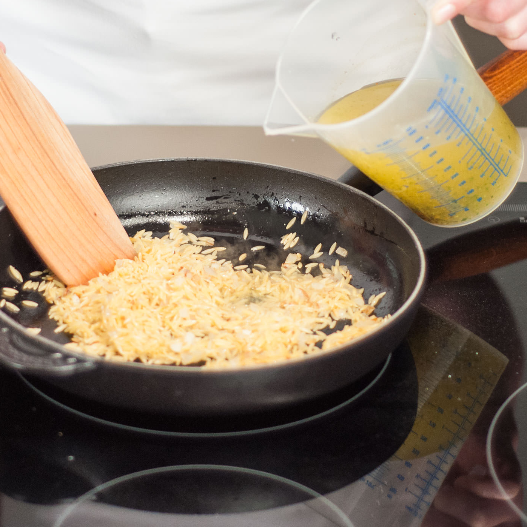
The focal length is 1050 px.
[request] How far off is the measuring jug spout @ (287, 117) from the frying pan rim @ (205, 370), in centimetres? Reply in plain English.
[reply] Measured in 3D, the distance from the frying pan rim @ (205, 370) to the measuring jug spout @ (287, 117) is 22.1 cm.
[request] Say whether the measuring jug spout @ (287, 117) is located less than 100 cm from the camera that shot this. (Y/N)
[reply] Y
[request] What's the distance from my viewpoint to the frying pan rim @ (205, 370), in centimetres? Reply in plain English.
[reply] In this image, the depth of the frying pan rim @ (205, 370) is roughly 54.8 cm.
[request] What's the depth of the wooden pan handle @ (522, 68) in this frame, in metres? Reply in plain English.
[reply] The camera sees the wooden pan handle @ (522, 68) at a depth of 0.788 m.
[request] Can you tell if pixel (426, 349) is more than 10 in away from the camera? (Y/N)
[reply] Y
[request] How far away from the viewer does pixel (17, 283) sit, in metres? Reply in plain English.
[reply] Along the camera's viewing axis, pixel (17, 283) is 0.724 m out.
